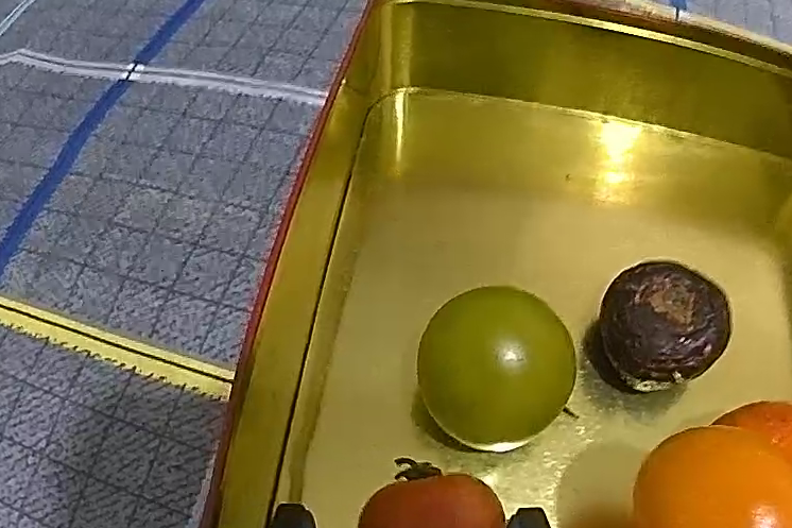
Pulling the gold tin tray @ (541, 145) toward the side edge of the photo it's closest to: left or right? right
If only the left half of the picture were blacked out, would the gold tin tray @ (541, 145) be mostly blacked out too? no
